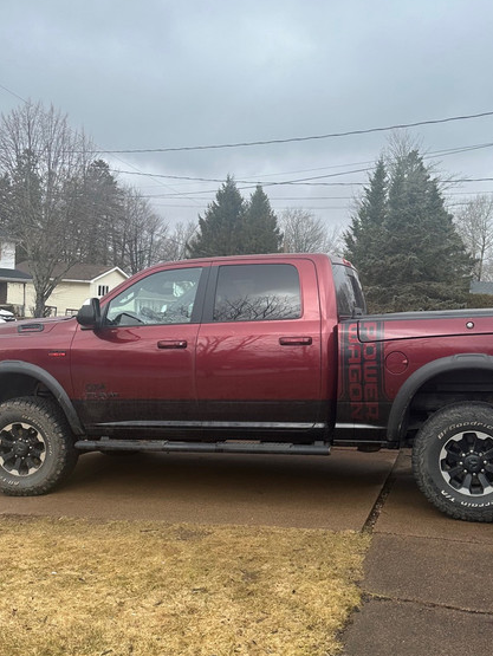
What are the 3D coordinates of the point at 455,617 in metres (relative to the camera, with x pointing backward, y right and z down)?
(-3.10, 1.03, 1.43)

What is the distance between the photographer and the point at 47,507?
17.0 feet

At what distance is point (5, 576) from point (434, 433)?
2.91m

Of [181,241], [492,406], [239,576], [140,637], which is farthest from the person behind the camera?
[181,241]

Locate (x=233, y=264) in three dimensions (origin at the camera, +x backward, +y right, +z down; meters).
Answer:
(-5.34, -0.10, -0.52)

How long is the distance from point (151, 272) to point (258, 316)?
3.36ft

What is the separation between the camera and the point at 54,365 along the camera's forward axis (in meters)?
5.40

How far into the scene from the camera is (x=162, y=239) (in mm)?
68414

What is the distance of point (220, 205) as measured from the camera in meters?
54.8

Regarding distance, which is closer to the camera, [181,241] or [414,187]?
[414,187]

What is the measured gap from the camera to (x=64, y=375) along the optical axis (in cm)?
538

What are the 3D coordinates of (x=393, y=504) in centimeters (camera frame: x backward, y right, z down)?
(-511, 118, 142)

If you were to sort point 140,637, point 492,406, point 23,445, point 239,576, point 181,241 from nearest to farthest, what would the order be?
point 140,637 → point 239,576 → point 492,406 → point 23,445 → point 181,241

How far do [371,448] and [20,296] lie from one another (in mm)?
45837

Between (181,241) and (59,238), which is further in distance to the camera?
(181,241)

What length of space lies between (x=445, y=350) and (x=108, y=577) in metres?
2.70

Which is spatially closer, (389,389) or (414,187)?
(389,389)

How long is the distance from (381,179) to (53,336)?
1334 inches

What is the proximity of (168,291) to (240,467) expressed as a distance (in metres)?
2.08

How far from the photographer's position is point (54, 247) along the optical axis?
2955cm

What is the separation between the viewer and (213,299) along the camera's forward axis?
5.26 metres

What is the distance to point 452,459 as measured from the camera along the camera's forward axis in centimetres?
458

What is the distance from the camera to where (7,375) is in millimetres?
5642
